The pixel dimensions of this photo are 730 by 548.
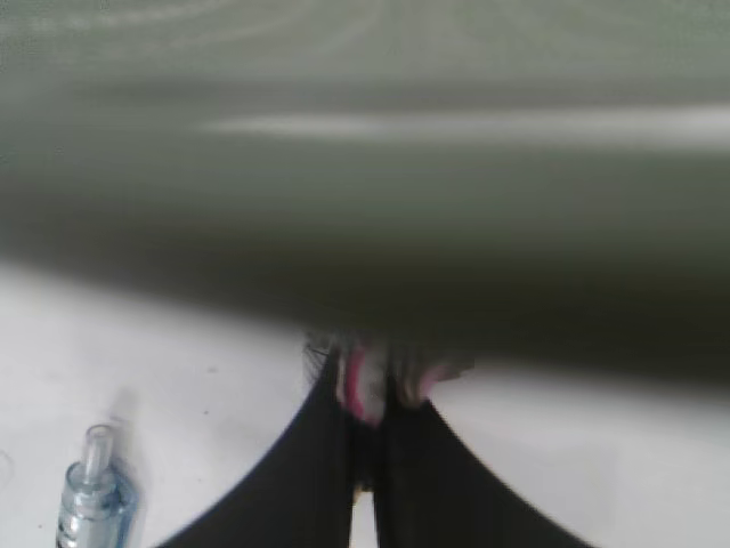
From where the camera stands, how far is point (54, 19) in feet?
0.347

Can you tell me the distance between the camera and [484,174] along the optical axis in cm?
11.0

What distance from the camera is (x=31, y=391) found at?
0.418 ft

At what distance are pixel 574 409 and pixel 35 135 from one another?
125 mm

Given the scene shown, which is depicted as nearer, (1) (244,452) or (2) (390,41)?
(2) (390,41)

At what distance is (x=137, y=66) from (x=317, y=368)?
0.232 ft

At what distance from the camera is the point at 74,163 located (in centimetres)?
11.6

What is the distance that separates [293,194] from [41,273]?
0.056 m

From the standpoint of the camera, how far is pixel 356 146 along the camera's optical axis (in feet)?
0.367

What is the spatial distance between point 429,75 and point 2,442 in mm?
127

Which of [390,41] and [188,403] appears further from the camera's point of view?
[188,403]

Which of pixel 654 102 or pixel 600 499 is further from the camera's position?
pixel 600 499

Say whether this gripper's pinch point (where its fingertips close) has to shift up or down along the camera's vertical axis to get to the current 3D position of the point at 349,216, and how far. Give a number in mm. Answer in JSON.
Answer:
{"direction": "up", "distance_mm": 33}

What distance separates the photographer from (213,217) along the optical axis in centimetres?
11.6

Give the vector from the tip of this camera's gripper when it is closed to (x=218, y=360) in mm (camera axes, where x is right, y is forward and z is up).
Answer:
(-31, 0, 2)

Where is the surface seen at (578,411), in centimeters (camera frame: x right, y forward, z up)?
(4.4, 11.8, -3.3)

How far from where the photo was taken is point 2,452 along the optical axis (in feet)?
0.437

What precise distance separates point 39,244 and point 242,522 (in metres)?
0.084

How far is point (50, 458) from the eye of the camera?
0.434ft

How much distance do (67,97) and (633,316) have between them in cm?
12.1

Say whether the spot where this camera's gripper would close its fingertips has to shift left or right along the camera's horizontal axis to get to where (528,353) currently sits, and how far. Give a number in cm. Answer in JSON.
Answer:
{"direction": "right", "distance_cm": 3.5}

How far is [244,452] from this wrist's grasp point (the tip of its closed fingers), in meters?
0.034

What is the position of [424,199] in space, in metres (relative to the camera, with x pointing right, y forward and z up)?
(0.012, 0.112, 0.011)

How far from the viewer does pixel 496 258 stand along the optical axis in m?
0.113

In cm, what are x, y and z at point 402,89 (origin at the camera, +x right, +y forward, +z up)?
(0.7, 10.7, 3.1)
